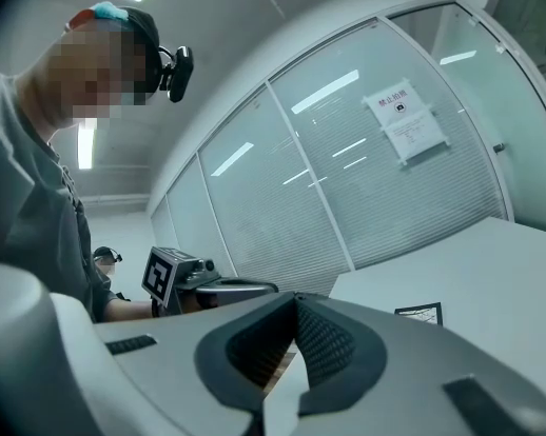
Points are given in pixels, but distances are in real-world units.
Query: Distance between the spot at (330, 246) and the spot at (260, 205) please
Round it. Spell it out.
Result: Sixty-two centimetres.
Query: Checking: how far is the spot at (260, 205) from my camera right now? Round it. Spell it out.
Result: One hundred twenty-eight centimetres.
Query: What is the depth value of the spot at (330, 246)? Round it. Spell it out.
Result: One hundred centimetres.
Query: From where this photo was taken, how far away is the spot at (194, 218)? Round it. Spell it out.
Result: One hundred eighty-six centimetres.
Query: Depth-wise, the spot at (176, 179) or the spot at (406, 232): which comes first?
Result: The spot at (406, 232).
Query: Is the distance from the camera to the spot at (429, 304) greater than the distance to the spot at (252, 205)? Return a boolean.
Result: False
